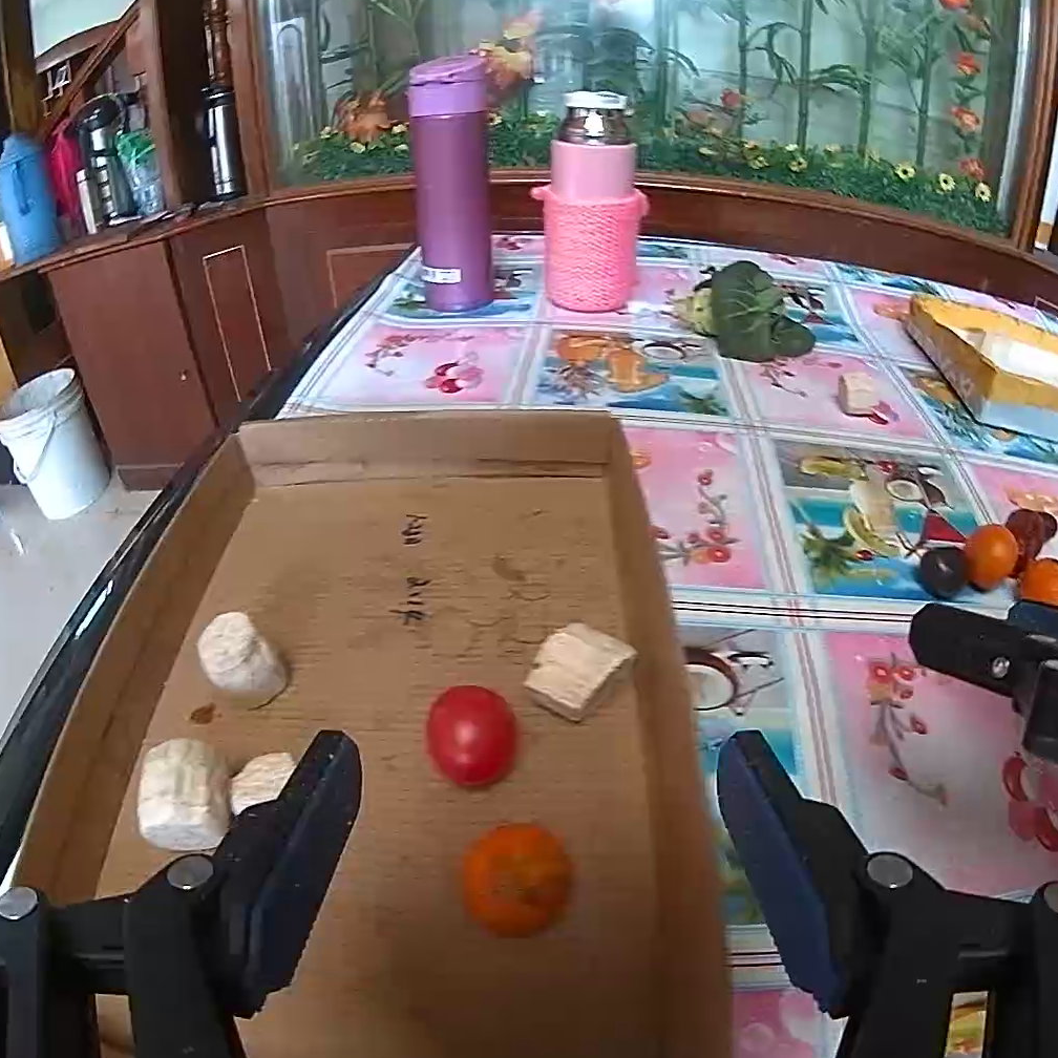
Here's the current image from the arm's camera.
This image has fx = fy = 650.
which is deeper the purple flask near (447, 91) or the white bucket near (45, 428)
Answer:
white bucket
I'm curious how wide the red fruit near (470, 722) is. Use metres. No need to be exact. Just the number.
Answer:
0.03
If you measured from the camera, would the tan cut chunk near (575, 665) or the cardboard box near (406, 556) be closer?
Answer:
tan cut chunk
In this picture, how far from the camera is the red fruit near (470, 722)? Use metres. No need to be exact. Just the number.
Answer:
0.20
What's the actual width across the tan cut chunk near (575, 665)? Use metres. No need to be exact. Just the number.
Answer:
0.03
